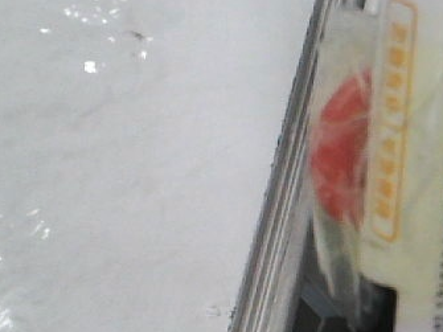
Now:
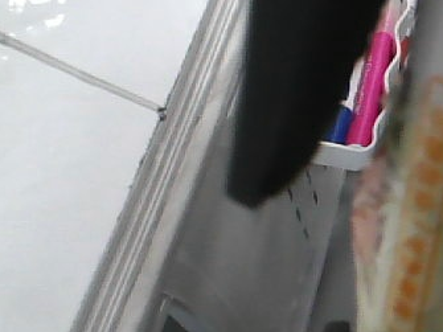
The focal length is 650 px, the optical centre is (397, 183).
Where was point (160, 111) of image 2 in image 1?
[289, 96]
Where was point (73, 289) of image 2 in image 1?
[235, 260]
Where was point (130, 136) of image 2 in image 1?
[265, 120]
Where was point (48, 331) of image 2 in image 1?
[220, 298]
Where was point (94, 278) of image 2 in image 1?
[252, 249]
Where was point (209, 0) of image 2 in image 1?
out of view
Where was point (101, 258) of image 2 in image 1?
[255, 231]
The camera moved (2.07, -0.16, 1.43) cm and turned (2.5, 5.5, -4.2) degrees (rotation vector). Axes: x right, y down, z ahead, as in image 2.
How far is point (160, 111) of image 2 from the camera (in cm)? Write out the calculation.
Match in image 1: (289, 96)
Lens distortion: small
With the camera's turn undone = (289, 96) rotated by (-2.5, -5.5, 4.2) degrees = (230, 113)
Disparity in x = 230 - 160 = 70 px
Pixels from centre = 230 - 397 = -167 px
Depth = (focal length × move right - pixels from centre × move ahead) / disparity = (650 × 2.07 - (-167) × 1.43) / 70 = (1345.5 - (-238.81)) / 70 = 1584.31 / 70 = 22.6 cm
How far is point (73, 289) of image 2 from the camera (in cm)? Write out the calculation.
Match in image 1: (235, 260)
Lens distortion: small
With the camera's turn undone = (235, 260) rotated by (-2.5, -5.5, 4.2) degrees = (159, 277)
Disparity in x = 159 - 73 = 86 px
Pixels from centre = 159 - 397 = -238 px
Depth = (focal length × move right - pixels from centre × move ahead) / disparity = (650 × 2.07 - (-238) × 1.43) / 86 = (1345.5 - (-340.34)) / 86 = 1685.84 / 86 = 19.6 cm
